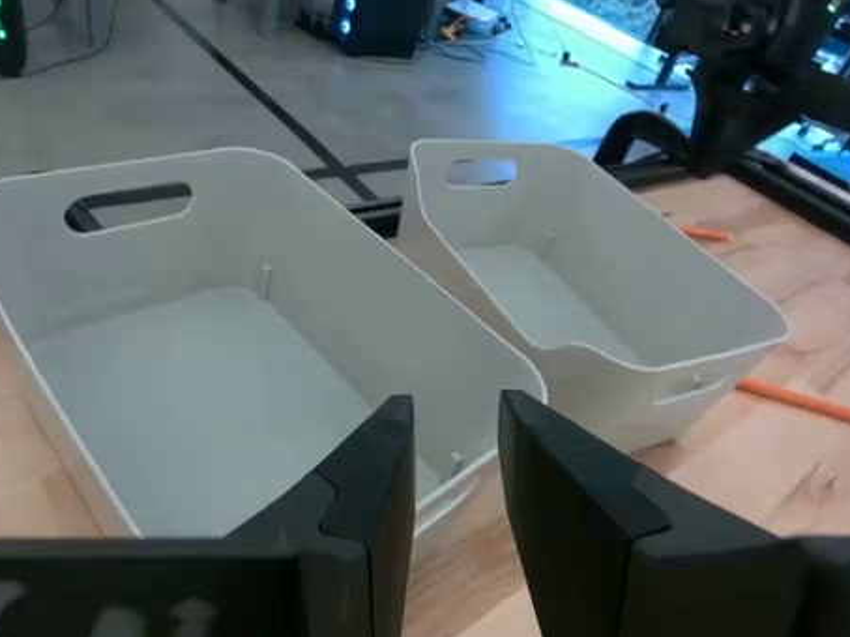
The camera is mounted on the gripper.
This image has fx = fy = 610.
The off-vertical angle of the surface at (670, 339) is 3°.
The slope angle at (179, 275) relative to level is 86°.
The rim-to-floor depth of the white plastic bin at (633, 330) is 8 centimetres.
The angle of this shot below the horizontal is 38°.
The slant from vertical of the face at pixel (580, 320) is 87°.
